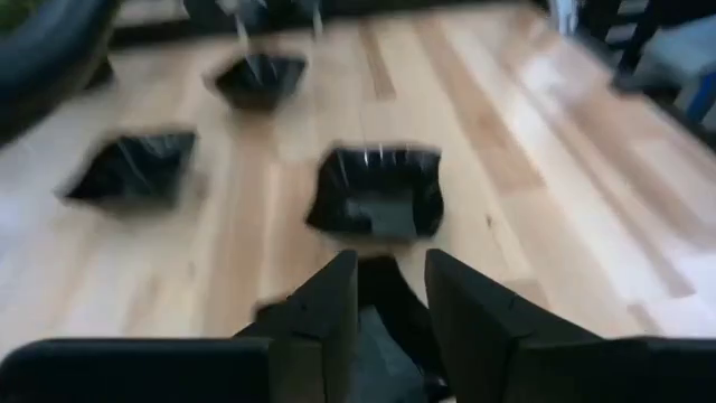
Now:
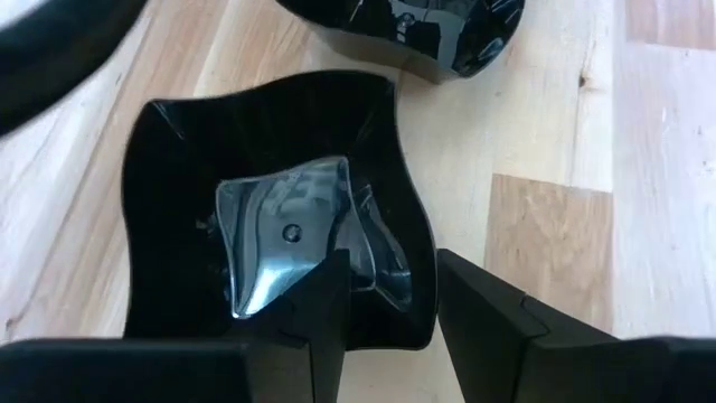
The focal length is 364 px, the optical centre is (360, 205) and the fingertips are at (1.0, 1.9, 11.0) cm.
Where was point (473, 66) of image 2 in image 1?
[430, 229]
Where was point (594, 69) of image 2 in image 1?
[492, 212]
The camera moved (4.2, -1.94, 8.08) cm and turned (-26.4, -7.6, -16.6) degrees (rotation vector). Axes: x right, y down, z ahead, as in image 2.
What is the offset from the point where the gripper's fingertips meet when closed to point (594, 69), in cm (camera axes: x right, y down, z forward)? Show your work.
Same point in image 1: (492, 212)
Lens distortion: small, but there's too little parallax to triangulate reliably
Depth by eye ~ 15.1 cm
Right of the camera ~ 9.9 cm
Down from the camera ~ -5.7 cm
Offset = (right, down, depth) - fingertips = (9.9, -5.7, 15.1) - (1.0, 1.9, 11.0) = (8.9, -7.6, 4.1) cm
Between the fingers? no
